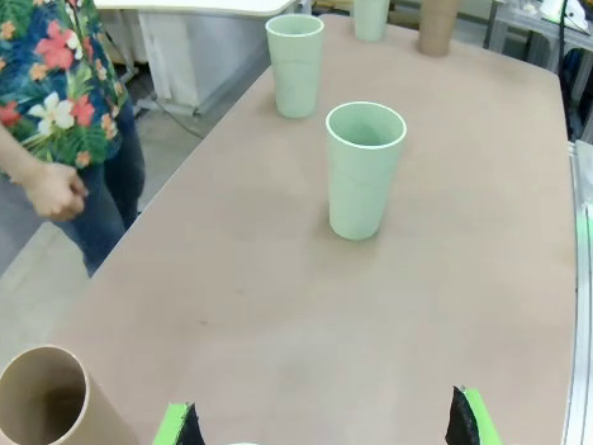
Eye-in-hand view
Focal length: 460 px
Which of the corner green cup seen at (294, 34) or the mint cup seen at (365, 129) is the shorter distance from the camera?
The mint cup is nearer the lens.
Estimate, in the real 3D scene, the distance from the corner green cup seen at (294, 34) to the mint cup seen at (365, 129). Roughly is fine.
It comes to 0.22 m.
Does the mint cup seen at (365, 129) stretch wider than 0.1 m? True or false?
False.
